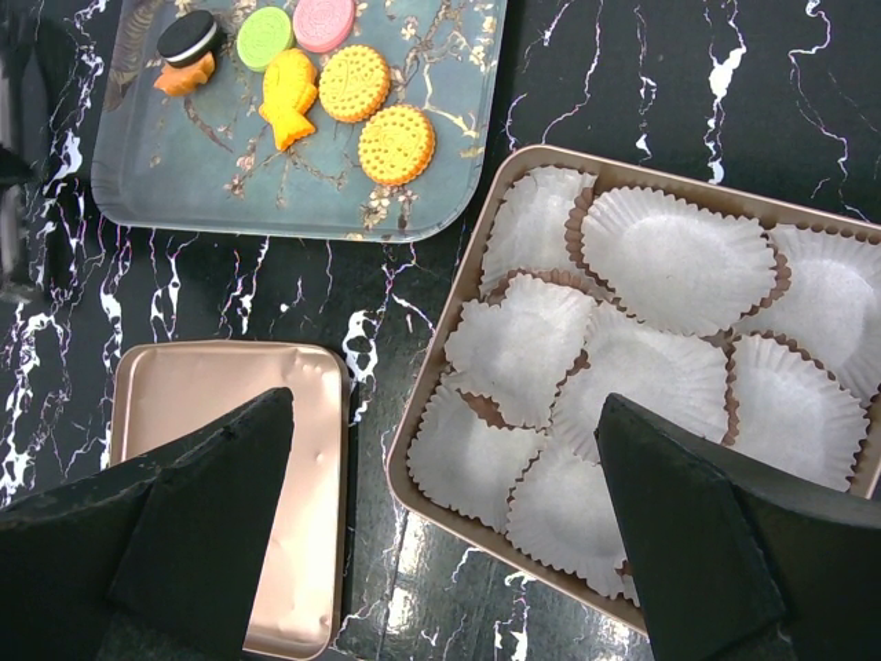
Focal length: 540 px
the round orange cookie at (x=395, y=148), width Around 47 millimeters, I'd say.
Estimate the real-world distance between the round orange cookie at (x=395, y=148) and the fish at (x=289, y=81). About 89 millimeters.
